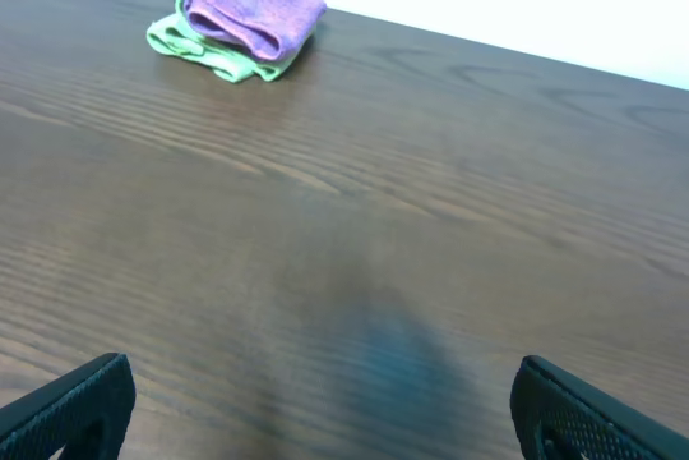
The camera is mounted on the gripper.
<question>Relative to the TCP, is the lime-green cloth @ 172,38 off to the right?</question>
<answer>No.</answer>
<question>Which way and how far, horizontally and vertically, to line the fingers up with the purple cloth @ 260,24 in millimetres? A rough figure will do.</question>
<answer>Left: 52 millimeters, up: 75 millimeters.</answer>
<question>What vertical offset, in the gripper frame, lies between the lime-green cloth @ 172,38 and the gripper's approach axis in millimetres? A rough figure will do.</question>
<answer>Up: 63 millimeters.</answer>
<question>How far in front of the end effector tip, along its axis, is the lime-green cloth @ 172,38 in millimetres? A rough figure will do.</question>
<answer>Around 366 millimeters.</answer>
